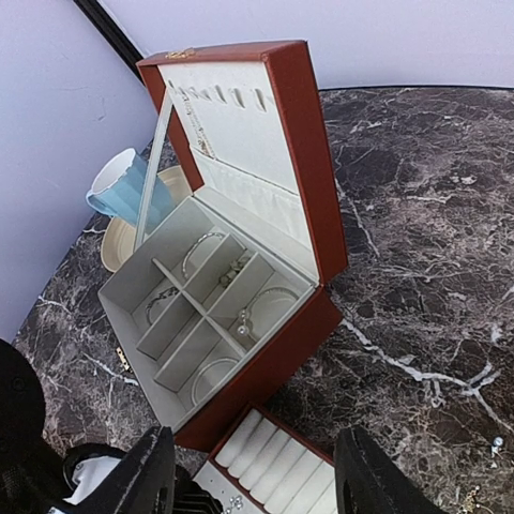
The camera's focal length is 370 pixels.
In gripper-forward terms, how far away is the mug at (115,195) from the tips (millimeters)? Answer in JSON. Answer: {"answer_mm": 375}
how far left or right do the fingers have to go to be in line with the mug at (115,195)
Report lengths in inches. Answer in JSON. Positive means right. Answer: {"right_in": -7.1}
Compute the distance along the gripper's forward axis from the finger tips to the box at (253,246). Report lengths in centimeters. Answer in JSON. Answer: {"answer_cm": 26.1}
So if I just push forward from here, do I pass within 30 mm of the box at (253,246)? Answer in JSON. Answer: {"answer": false}
